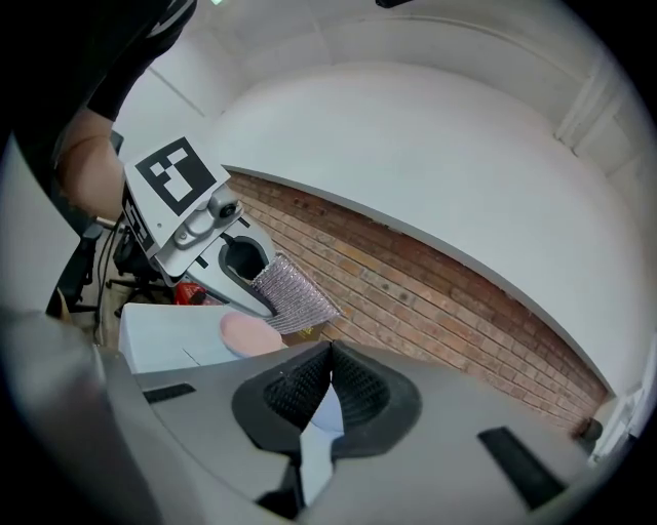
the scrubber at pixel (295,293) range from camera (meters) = 0.15
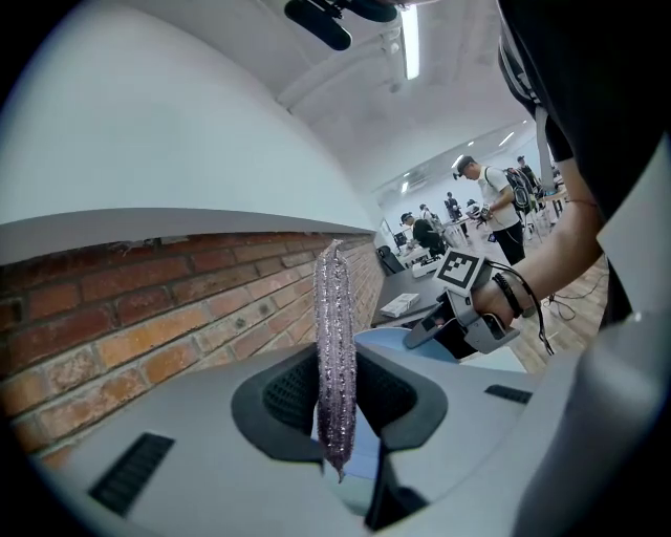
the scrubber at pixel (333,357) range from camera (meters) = 0.08
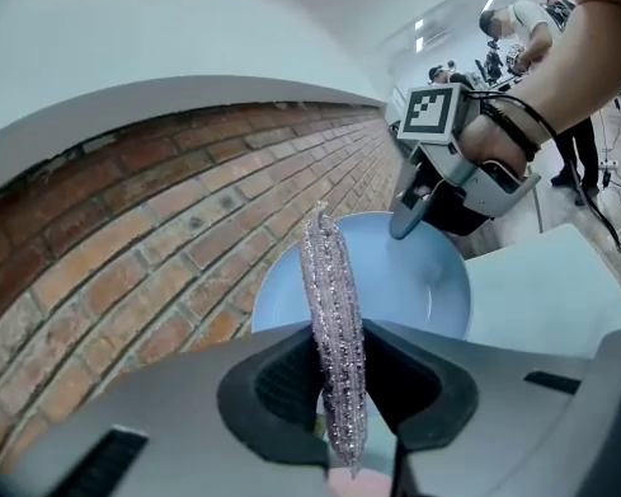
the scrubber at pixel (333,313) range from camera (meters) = 0.08
